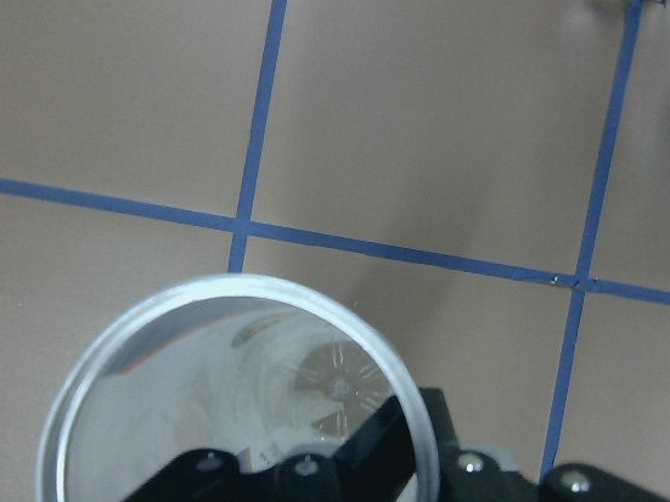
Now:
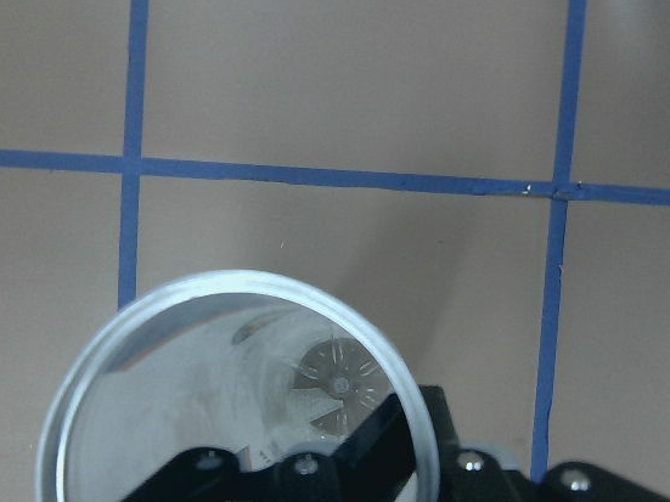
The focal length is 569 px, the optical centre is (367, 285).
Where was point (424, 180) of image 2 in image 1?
[474, 263]
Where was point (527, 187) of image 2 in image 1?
[554, 278]
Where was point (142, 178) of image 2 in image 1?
[250, 237]
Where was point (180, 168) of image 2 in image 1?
[281, 233]
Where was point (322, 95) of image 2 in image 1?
[401, 187]
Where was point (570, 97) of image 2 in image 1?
[595, 210]
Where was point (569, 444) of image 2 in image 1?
hidden
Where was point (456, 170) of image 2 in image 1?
[500, 258]
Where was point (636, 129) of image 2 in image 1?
[644, 240]
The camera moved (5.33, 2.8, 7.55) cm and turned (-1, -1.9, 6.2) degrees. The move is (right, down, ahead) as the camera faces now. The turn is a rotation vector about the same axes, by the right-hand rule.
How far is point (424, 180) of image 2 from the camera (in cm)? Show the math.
In image 1: (474, 263)
Lens distortion: small
Without the rotation = (474, 263) rotated by (1, 1.9, -6.2) degrees = (490, 240)
Shift in x = 490 − 424 = 66 px
Pixels from centre = 490 − 367 = 123 px
Depth = (focal length × move right − pixels from centre × move ahead) / shift = (569 × 5.33 − 123 × 7.55) / 66 = (3032.77 − 928.65) / 66 = 2104.12 / 66 = 31.9 cm
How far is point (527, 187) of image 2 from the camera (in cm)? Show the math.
In image 1: (554, 278)
Lens distortion: small
Without the rotation = (554, 278) rotated by (1, 1.9, -6.2) degrees = (573, 247)
Shift in y = 247 − 187 = 60 px
Pixels from centre = 247 − 285 = -38 px
Depth = (focal length × move down − pixels from centre × move ahead) / shift = (569 × 2.8 − (-38) × 7.55) / 60 = (1593.2 − (-286.9)) / 60 = 1880.1 / 60 = 31.3 cm
